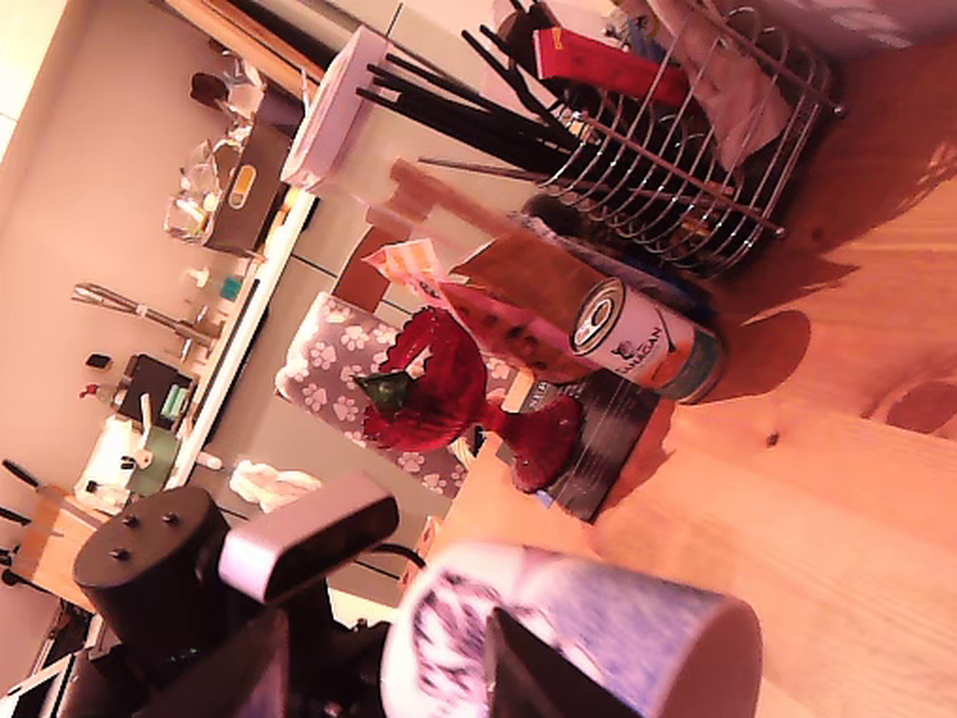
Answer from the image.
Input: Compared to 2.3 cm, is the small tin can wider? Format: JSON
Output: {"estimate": true}
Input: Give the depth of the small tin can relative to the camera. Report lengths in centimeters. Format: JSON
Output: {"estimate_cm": 54.4}
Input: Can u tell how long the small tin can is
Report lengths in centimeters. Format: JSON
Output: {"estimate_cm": 10.0}
